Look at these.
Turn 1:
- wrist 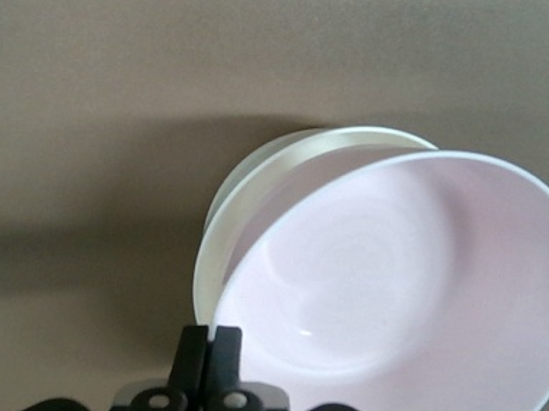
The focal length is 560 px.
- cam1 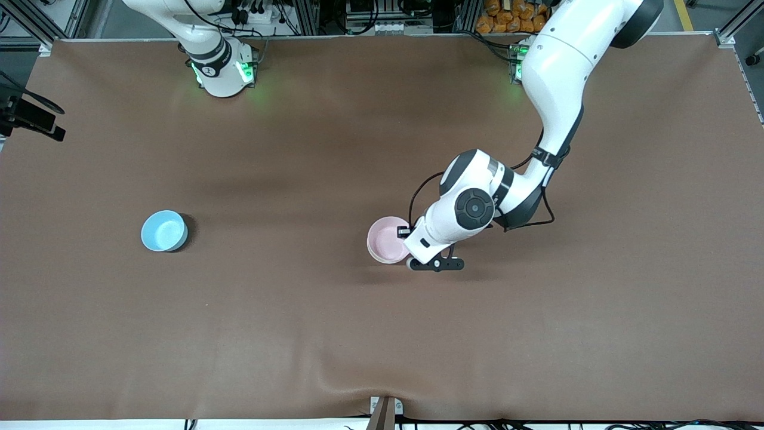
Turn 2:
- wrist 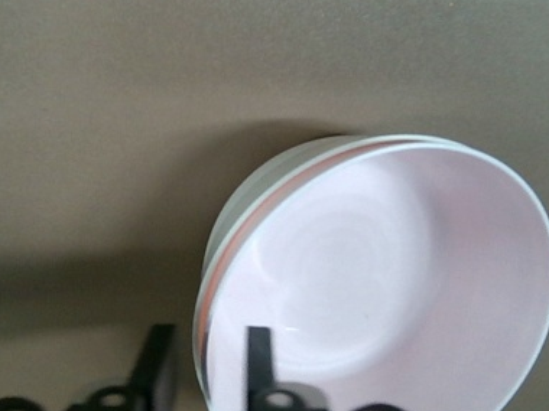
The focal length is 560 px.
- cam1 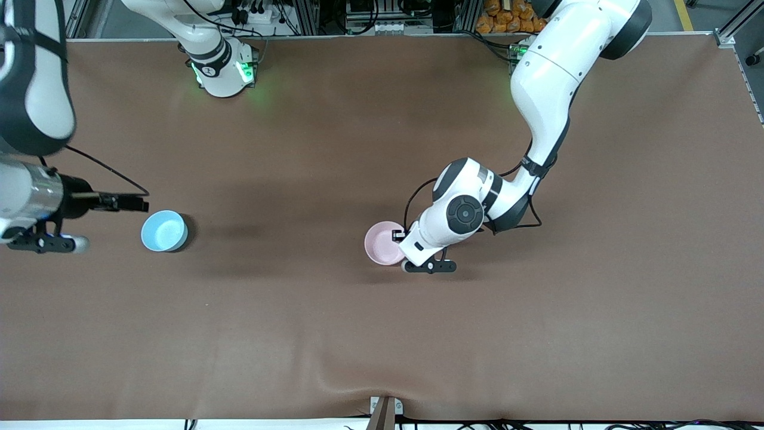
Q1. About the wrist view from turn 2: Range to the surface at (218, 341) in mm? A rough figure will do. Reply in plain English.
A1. It's 182 mm away.

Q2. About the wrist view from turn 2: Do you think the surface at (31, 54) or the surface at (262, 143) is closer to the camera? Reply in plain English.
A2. That's the surface at (31, 54).

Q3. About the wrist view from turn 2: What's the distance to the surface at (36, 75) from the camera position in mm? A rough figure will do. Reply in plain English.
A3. The depth is 164 mm.

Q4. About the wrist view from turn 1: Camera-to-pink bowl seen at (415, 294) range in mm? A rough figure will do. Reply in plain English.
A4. Roughly 202 mm.

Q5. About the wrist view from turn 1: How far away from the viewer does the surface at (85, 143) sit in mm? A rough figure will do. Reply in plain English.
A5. Its depth is about 211 mm.

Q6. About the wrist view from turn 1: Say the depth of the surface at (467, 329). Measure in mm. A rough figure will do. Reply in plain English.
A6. Around 196 mm.

